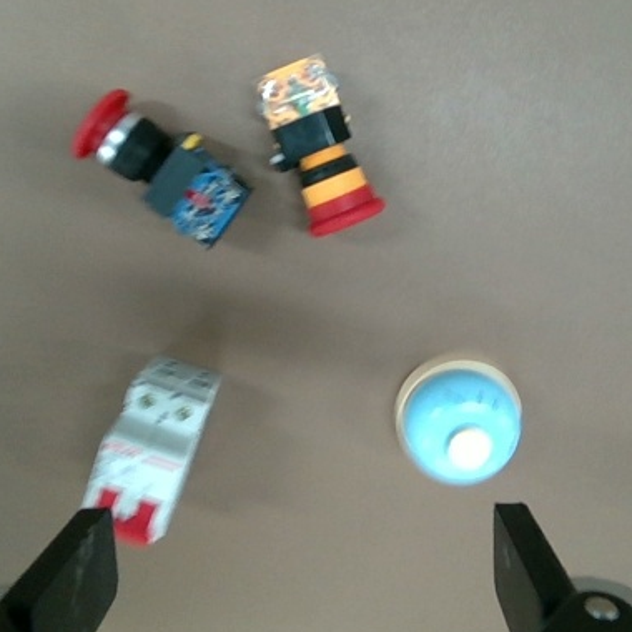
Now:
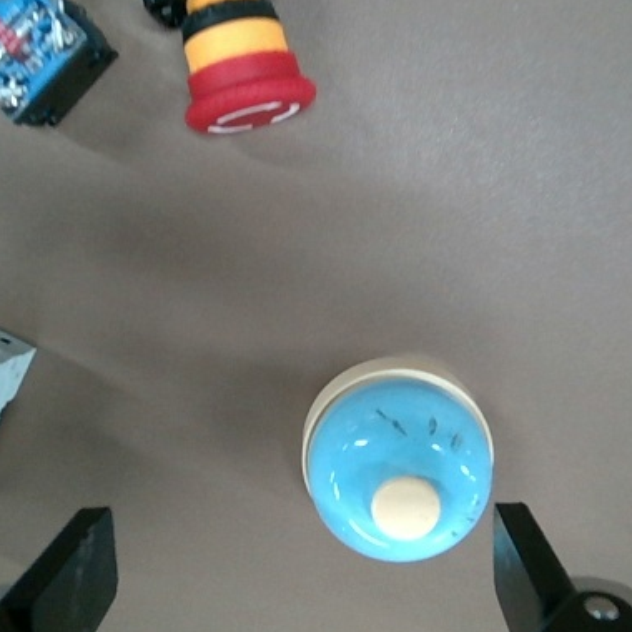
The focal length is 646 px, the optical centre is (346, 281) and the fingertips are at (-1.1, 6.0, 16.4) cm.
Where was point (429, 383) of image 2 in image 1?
[474, 370]
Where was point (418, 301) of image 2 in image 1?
[461, 316]
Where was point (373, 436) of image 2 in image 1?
[442, 408]
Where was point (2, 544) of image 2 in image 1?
[212, 501]
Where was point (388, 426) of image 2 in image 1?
[451, 400]
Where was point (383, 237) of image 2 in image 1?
[434, 280]
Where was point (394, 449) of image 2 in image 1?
[457, 414]
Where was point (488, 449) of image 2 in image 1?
[516, 407]
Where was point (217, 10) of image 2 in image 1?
[322, 169]
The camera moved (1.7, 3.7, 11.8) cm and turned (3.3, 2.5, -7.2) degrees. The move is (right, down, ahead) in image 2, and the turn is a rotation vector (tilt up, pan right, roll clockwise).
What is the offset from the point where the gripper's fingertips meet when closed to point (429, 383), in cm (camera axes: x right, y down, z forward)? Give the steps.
In image 1: (474, 370)
Lens distortion: small
Without the rotation = (474, 370) rotated by (-3.3, -2.5, 7.2) degrees = (432, 421)
Disparity in y = 421 − 383 = 38 px
Pixels from centre = 421 − 281 = 140 px
Depth = (focal length × move down − pixels from centre × move ahead) ÷ disparity = (646 × 3.7 − 140 × 11.8) ÷ 38 = (2390.2 − 1652) ÷ 38 = 738.2 ÷ 38 = 19.4 cm
Right of the camera = (x − centre x) × depth ÷ focal length = (429 − 346) × 19.4 ÷ 646 = 2.5 cm
Down from the camera = (y − centre y) × depth ÷ focal length = (383 − 281) × 19.4 ÷ 646 = 3.1 cm
Offset = (right, down, depth) − fingertips = (2.5, 3.1, 19.4) − (-1.1, 6.0, 16.4) = (3.6, -2.9, 3.0) cm
Between the fingers? no
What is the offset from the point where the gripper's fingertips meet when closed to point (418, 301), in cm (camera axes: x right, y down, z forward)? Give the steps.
In image 1: (461, 316)
Lens distortion: small
Without the rotation = (461, 316) rotated by (-3.3, -2.5, 7.2) degrees = (425, 365)
Disparity in y = 365 − 301 = 64 px
Pixels from centre = 365 − 281 = 84 px
Depth = (focal length × move down − pixels from centre × move ahead) ÷ disparity = (646 × 3.7 − 84 × 11.8) ÷ 64 = (2390.2 − 991.2) ÷ 64 = 1399 ÷ 64 = 21.9 cm
Right of the camera = (x − centre x) × depth ÷ focal length = (418 − 346) × 21.9 ÷ 646 = 2.4 cm
Down from the camera = (y − centre y) × depth ÷ focal length = (301 − 281) × 21.9 ÷ 646 = 0.7 cm
Offset = (right, down, depth) − fingertips = (2.4, 0.7, 21.9) − (-1.1, 6.0, 16.4) = (3.5, -5.3, 5.5) cm
Between the fingers? no
